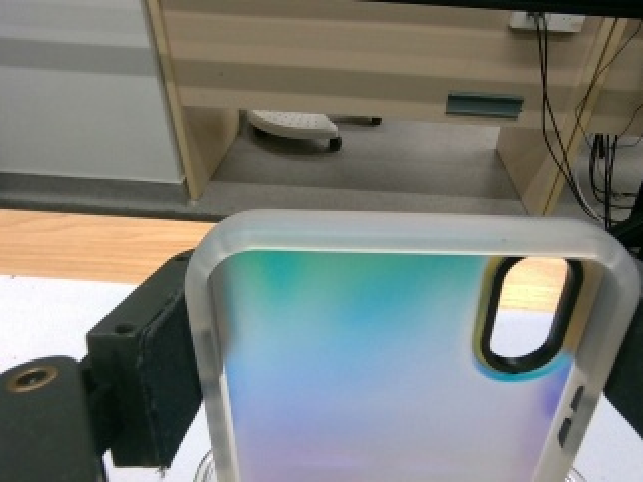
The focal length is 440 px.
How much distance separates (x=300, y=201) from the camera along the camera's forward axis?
5.002ft

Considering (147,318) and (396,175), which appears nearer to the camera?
(147,318)

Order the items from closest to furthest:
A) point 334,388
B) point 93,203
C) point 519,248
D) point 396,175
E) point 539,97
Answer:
point 519,248
point 334,388
point 539,97
point 93,203
point 396,175

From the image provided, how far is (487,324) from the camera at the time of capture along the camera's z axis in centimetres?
8.0

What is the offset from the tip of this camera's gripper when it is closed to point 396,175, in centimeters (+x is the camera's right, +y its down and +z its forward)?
(27.5, -25.9, 156.1)

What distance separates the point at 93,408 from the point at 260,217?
3.6cm

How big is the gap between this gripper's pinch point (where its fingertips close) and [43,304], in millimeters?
234

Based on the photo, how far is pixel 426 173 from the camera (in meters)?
1.684

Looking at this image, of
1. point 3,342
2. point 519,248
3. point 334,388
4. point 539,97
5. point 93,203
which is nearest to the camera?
point 519,248

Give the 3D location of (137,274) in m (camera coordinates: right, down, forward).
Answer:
(-0.125, 0.023, 0.311)

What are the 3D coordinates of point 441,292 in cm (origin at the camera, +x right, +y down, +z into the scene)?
(2.1, 0.9, 7.6)

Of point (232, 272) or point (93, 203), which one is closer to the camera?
point (232, 272)

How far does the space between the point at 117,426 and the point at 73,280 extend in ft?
0.780

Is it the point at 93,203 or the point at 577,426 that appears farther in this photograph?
the point at 93,203

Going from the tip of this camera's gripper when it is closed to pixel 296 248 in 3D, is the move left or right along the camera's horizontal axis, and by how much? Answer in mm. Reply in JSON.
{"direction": "left", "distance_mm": 22}

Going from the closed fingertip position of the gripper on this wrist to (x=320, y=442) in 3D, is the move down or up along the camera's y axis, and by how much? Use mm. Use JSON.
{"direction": "down", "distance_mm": 37}

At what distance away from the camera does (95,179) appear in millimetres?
1503

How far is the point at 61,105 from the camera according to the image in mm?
1344

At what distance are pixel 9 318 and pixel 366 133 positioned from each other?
1.835 m

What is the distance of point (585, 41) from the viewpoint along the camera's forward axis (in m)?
1.062

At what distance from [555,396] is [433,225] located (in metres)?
0.049

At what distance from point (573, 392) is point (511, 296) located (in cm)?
21.2

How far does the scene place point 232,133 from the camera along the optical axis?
1.870 meters

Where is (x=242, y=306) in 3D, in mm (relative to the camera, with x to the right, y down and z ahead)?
(-14, 12, 79)

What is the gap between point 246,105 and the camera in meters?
1.311

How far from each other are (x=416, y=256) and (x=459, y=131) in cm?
210.5

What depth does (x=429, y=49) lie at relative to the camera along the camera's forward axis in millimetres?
1135
